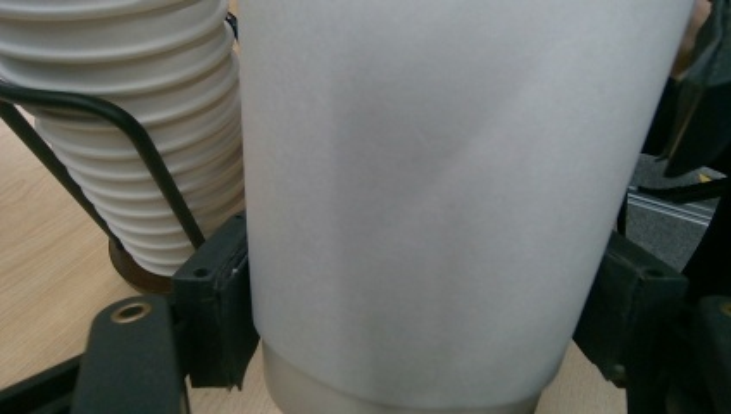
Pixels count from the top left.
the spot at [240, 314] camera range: 7.5 centimeters
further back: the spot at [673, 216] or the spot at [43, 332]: the spot at [673, 216]
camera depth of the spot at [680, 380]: 6.5 centimeters
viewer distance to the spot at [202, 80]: 15.0 centimeters
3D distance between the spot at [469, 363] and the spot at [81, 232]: 27.7 centimeters
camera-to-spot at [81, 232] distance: 24.6 centimeters
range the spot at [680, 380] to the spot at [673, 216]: 138.7 centimeters
